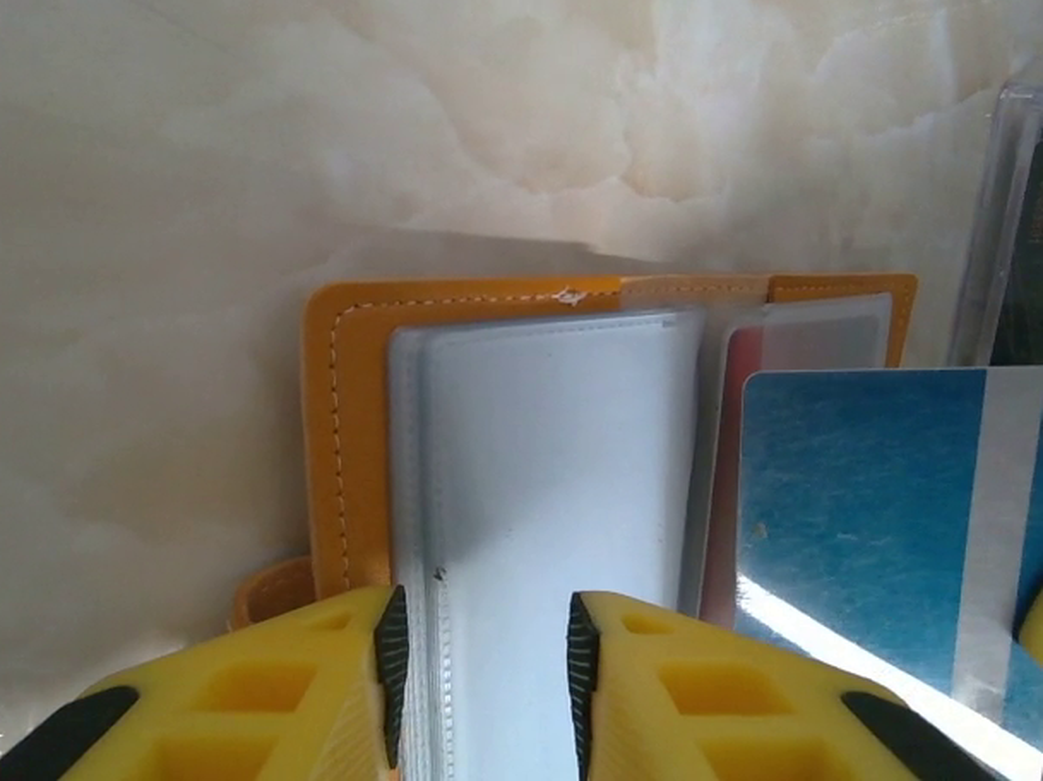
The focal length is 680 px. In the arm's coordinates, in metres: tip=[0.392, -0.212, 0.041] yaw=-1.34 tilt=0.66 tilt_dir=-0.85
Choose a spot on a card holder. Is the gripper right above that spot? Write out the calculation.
Card holder: at (542, 434)
Going straight down, the gripper lands at: (450, 591)
Gap right in the picture: about 0.016 m
Gap up in the picture: about 0.022 m
Picture right, in the arm's axes = (cos(yaw), sin(yaw)) = (cos(-1.34), sin(-1.34)) = (0.229, -0.973)
Picture up, in the arm's axes = (-sin(yaw), cos(yaw)) = (0.973, 0.229)
Move = gap right * picture right + gap up * picture up = 0.016 * (0.229, -0.973) + 0.022 * (0.973, 0.229) = (0.025, -0.011) m
Goal = tip + move = (0.392, -0.212) + (0.025, -0.011) = (0.417, -0.223) m
Length of the move = sqrt(0.025^2 + (-0.011)^2) = 0.027 m
Lined up (within 0.02 m)? 0.027 >= 0.02, so no
